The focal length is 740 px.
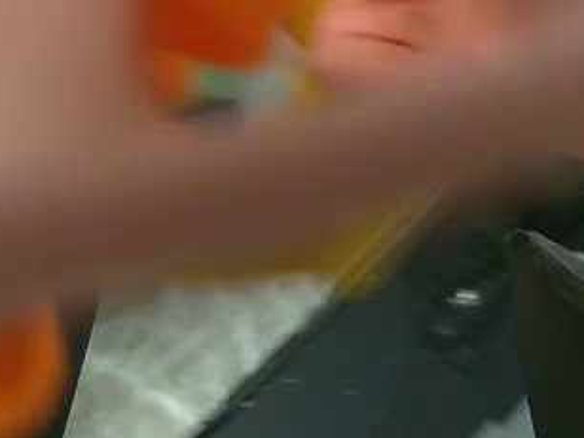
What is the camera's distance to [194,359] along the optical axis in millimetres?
406

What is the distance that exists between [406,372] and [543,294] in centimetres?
32.2

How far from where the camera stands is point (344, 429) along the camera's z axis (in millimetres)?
423

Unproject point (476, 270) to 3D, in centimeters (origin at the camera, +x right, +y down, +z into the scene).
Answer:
(11.4, 3.1, 45.4)

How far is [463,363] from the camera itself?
1.469 ft

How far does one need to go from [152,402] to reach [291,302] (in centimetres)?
9.1

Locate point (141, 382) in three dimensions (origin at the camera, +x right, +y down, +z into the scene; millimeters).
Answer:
(-77, 84, 397)

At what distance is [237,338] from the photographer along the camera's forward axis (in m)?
0.414

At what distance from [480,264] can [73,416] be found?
246mm

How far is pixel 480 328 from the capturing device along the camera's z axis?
45.2 cm

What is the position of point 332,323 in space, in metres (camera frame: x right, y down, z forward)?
(0.024, 0.059, 0.429)

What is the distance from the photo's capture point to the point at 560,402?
11.6 cm

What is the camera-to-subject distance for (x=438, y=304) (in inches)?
17.57

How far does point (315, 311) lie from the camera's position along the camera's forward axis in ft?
1.412

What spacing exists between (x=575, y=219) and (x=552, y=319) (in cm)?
27.7

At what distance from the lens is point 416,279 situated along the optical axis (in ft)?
1.460
